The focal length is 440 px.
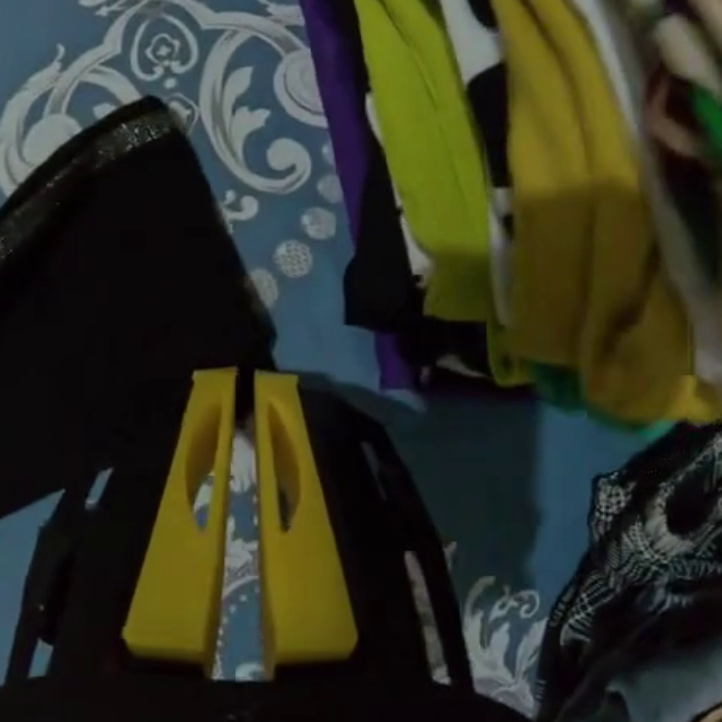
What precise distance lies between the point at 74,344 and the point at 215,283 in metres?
0.070

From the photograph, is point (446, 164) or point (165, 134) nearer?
point (446, 164)

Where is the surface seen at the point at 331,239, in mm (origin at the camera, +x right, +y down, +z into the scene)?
(-11, -52, 188)

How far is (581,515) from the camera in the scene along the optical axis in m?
0.194

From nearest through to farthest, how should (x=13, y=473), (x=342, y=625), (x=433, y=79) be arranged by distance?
(x=342, y=625) → (x=433, y=79) → (x=13, y=473)

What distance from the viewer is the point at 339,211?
19.0 cm

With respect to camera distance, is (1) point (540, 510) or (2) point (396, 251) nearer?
(2) point (396, 251)

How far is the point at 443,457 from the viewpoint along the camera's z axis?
0.610 ft

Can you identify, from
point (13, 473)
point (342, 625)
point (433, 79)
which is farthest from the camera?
point (13, 473)

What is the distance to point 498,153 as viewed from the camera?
0.083m

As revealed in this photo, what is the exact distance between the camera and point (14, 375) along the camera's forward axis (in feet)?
0.525

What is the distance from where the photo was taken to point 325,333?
0.604ft

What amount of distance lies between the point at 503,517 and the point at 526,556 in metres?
0.024

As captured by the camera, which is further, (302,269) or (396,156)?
(302,269)

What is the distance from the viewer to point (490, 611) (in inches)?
7.27

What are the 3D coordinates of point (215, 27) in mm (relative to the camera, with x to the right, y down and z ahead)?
(-65, -182, 191)

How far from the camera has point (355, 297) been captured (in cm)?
13.7

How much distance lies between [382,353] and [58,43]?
0.838ft

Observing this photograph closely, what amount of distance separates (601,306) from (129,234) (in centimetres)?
18.3

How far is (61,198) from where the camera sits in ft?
0.537

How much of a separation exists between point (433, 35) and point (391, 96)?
0.020 metres

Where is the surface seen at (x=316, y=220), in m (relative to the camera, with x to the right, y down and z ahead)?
(-0.018, -0.061, 0.188)

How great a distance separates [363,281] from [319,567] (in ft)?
0.284
